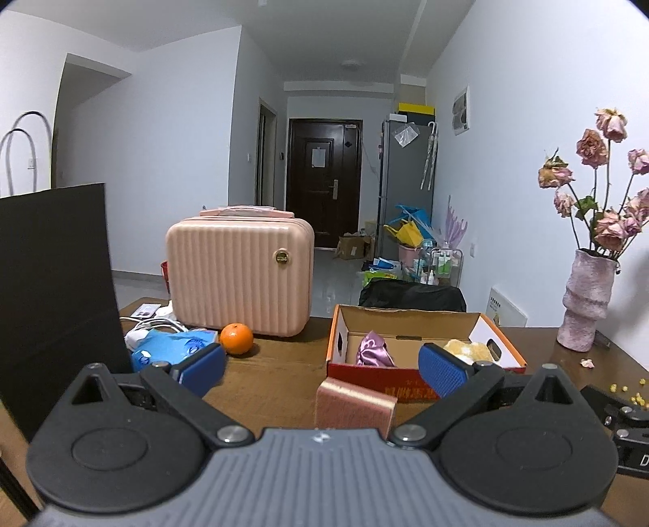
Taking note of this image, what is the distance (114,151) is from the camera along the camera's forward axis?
2.610m

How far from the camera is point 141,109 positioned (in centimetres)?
246.8

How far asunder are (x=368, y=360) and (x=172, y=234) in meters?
0.442

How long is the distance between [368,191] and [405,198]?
5.887 feet

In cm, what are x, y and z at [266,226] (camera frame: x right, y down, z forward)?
(-10.4, -8.1, 54.6)

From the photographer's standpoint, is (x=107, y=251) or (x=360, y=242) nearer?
(x=107, y=251)

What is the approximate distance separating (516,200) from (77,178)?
14.321 feet

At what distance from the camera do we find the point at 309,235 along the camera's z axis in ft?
1.936

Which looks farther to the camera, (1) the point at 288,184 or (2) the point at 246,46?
(1) the point at 288,184

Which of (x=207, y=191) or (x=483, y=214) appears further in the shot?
(x=207, y=191)

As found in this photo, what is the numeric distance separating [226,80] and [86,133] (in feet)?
6.567

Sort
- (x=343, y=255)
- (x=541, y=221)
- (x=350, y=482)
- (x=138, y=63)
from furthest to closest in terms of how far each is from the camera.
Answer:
(x=343, y=255) → (x=138, y=63) → (x=541, y=221) → (x=350, y=482)

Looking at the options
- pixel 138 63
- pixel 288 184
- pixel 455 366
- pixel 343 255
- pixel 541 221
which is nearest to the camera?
pixel 455 366

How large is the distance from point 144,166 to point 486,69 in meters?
3.161

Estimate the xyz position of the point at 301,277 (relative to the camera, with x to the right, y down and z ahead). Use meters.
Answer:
(-0.040, 0.011, 0.570)

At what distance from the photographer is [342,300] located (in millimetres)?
2909

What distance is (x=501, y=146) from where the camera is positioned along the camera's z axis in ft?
4.533

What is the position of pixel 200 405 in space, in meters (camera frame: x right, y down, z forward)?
(-0.032, 0.035, 0.070)

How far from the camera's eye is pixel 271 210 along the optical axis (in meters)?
0.622

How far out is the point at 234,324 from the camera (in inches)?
21.82

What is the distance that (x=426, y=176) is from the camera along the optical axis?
2883 mm

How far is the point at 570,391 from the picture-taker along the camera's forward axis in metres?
0.068

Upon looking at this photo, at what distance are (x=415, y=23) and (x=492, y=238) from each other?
81.44 inches
